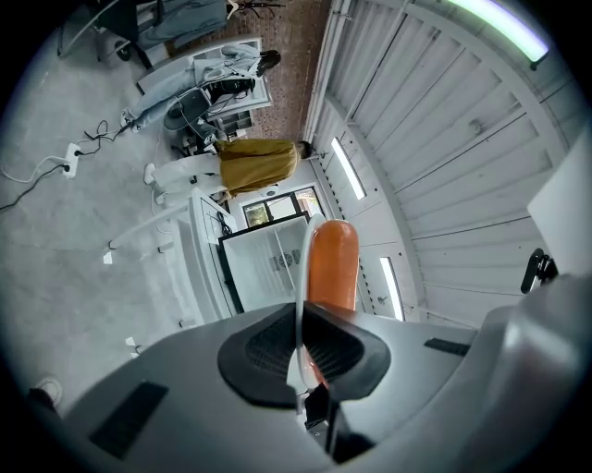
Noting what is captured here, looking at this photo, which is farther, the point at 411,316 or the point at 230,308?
the point at 411,316

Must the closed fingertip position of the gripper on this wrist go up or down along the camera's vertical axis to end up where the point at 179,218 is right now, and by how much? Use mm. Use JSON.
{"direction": "up", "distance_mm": 143}

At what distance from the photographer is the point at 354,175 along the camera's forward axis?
2022 millimetres

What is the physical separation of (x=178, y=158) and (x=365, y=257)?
13.488 feet

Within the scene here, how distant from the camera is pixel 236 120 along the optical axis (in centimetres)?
208.5

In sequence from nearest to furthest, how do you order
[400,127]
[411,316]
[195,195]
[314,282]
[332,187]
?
1. [314,282]
2. [195,195]
3. [400,127]
4. [411,316]
5. [332,187]

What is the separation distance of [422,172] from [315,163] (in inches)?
117.87

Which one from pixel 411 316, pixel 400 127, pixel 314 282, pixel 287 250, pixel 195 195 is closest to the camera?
pixel 314 282

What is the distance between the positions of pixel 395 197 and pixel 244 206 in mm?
3453

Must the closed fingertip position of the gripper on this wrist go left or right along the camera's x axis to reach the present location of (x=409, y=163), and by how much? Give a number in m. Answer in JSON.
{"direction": "right", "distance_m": 1.409}

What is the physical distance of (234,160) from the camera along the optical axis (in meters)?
0.994

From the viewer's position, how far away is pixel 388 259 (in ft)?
6.199

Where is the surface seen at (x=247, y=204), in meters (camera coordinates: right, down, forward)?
(-1.360, -0.820, 3.644)

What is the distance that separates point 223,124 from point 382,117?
8.758 feet

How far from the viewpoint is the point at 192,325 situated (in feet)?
3.457

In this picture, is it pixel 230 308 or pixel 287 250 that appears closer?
pixel 230 308

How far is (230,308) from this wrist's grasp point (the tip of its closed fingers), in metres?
0.630

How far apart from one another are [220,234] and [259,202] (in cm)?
316.8

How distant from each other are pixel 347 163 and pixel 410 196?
1.086 m

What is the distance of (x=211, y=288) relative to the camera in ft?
1.658

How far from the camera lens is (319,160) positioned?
3749mm

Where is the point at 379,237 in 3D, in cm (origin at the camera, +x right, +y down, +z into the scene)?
(157.3, 6.4, 244.7)

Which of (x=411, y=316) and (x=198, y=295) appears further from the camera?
(x=411, y=316)

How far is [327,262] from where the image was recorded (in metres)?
0.111

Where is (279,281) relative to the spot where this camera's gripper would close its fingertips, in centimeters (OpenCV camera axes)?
(-11.3, 22.8, 69.9)

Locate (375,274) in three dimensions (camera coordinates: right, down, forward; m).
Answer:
(1.785, 0.929, 2.906)

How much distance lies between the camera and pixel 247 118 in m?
2.150
